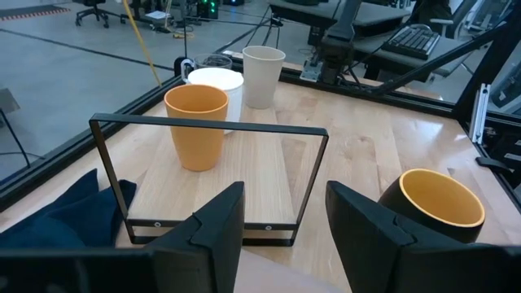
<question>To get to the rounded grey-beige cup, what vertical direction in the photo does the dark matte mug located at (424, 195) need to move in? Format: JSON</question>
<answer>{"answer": "up"}</answer>
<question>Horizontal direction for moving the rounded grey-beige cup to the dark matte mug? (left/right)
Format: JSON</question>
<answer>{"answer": "right"}</answer>
